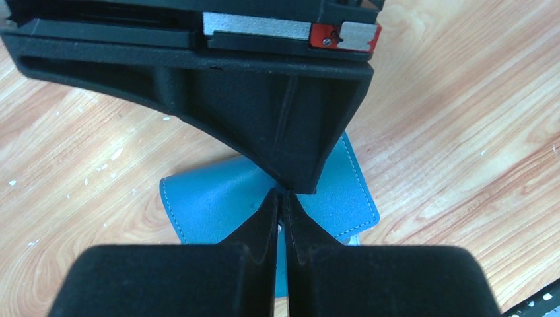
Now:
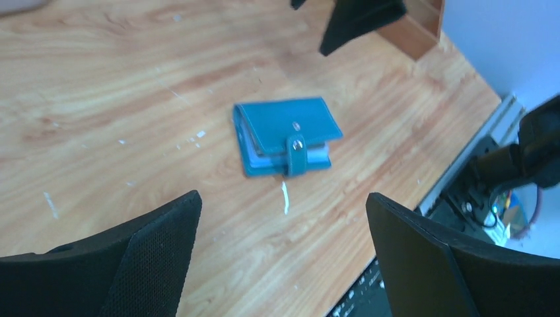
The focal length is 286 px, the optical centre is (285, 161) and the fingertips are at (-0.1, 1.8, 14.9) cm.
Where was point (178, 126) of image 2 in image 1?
[83, 145]
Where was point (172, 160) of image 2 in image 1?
[80, 203]
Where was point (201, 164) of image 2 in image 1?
[121, 207]
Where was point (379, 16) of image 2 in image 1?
out of view
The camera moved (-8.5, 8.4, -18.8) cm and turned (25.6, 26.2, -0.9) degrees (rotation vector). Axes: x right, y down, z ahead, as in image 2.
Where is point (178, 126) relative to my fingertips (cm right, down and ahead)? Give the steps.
Same point in image 1: (83, 145)
Lens distortion: small
Corrected for the turn = (83, 145) rotated by (-25.6, -26.2, 0.9) degrees = (-295, 315)
Parallax in x = -295 − 178 = -473 px
Pixels from centre = -295 − 285 = -580 px
Depth = (focal length × move right − pixels from centre × move ahead) / parallax = (286 × (-8.5) − (-580) × (-18.8)) / (-473) = (-2431 − 10904) / (-473) = -13335 / (-473) = 28.2 cm
Right of the camera = (x − centre x) × depth / focal length = (178 − 285) × 28.2 / 286 = -10.6 cm
Down from the camera = (y − centre y) × depth / focal length = (126 − 161) × 28.2 / 286 = -3.5 cm
Offset = (right, down, depth) − fingertips = (-10.6, -3.5, 28.2) − (-0.1, 1.8, 14.9) = (-10.5, -5.3, 13.3) cm
If I closed now, would that point be between the fingertips? no
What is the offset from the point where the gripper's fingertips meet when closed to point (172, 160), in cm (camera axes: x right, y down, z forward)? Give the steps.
Same point in image 1: (80, 203)
Lens distortion: small
Corrected for the turn = (80, 203) rotated by (-25.6, -26.2, 0.9) degrees = (-410, 465)
Parallax in x = -410 − 172 = -582 px
Pixels from centre = -410 − 285 = -695 px
Depth = (focal length × move right − pixels from centre × move ahead) / parallax = (286 × (-8.5) − (-695) × (-18.8)) / (-582) = (-2431 − 13066) / (-582) = -15497 / (-582) = 26.6 cm
Right of the camera = (x − centre x) × depth / focal length = (172 − 285) × 26.6 / 286 = -10.5 cm
Down from the camera = (y − centre y) × depth / focal length = (160 − 161) × 26.6 / 286 = -0.1 cm
Offset = (right, down, depth) − fingertips = (-10.5, -0.1, 26.6) − (-0.1, 1.8, 14.9) = (-10.4, -1.9, 11.7) cm
If I closed now, would that point be between the fingertips? no
